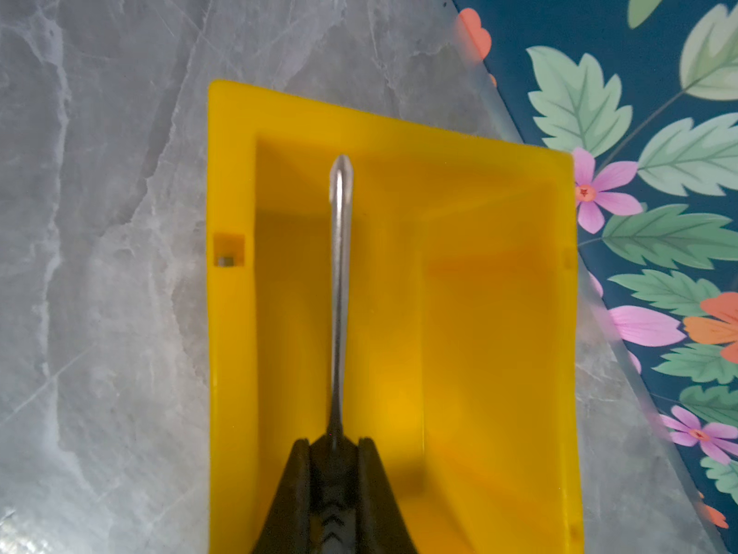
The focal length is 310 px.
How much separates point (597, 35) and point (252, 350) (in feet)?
0.790

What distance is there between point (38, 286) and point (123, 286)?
28mm

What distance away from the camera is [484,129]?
22.3 centimetres

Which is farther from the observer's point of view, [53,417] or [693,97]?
[693,97]

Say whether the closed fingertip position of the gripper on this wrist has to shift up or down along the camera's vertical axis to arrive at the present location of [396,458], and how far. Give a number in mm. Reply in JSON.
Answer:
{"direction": "down", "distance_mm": 36}

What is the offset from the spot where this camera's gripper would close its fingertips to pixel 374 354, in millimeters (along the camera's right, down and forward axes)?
(12, -15, 66)

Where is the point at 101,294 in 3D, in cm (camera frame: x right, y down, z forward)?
(-10.8, 0.7, 11.5)

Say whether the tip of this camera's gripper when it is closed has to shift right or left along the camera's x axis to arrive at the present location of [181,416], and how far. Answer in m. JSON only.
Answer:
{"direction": "left", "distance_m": 0.071}

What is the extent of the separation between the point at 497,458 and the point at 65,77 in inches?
8.79

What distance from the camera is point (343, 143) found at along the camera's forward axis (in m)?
0.087

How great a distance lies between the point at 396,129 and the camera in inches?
3.73

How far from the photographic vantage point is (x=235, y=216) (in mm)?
72

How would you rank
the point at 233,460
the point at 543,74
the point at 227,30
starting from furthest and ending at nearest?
the point at 543,74 > the point at 227,30 > the point at 233,460

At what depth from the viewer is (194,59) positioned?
0.133m

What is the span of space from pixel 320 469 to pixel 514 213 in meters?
0.106

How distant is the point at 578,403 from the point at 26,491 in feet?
1.065

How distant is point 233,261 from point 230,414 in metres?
0.033

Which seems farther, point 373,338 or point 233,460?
point 373,338

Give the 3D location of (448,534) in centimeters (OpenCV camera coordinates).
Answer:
(3.4, 10.6, 13.9)

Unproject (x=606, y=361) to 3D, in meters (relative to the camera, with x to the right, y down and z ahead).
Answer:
(0.194, 0.065, 0.274)

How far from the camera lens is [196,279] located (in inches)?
5.14

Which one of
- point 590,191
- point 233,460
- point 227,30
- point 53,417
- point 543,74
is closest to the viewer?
point 233,460

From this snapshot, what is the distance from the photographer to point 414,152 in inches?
3.84

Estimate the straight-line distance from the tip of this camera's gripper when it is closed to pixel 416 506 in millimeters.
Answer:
84

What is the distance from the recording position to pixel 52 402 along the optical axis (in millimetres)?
106

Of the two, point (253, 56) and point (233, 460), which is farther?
point (253, 56)

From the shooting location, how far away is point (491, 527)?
0.421ft
